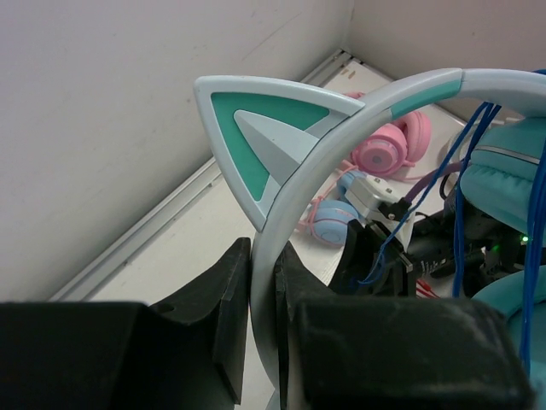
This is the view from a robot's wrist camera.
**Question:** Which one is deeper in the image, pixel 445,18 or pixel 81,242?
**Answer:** Pixel 445,18

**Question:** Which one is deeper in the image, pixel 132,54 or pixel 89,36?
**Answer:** Pixel 132,54

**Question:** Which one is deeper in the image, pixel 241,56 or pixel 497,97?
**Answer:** Pixel 241,56

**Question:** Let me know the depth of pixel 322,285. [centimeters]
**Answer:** 9.2 centimeters

